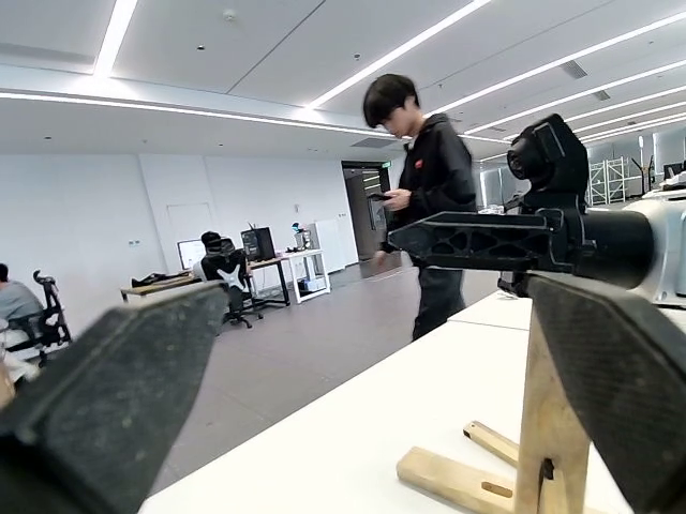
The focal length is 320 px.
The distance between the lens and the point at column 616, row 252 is 6.8 in.
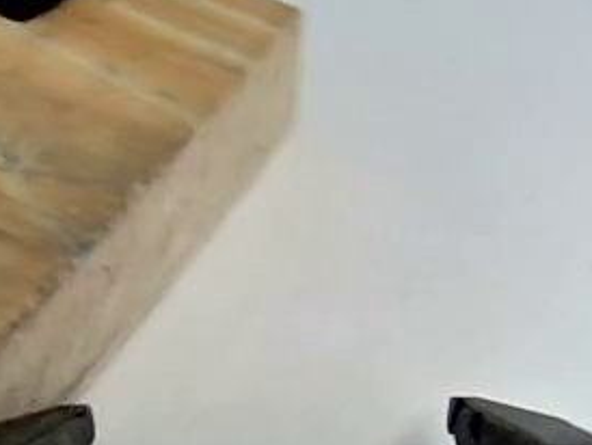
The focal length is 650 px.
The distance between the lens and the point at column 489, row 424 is 3.3 in.
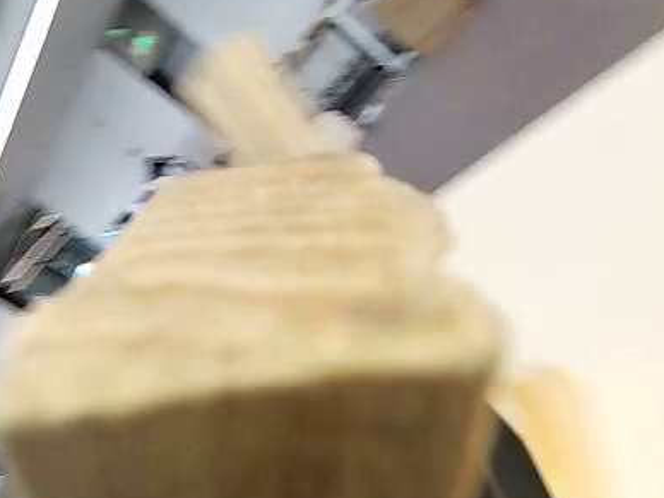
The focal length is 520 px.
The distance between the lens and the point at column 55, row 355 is 1.9 in.
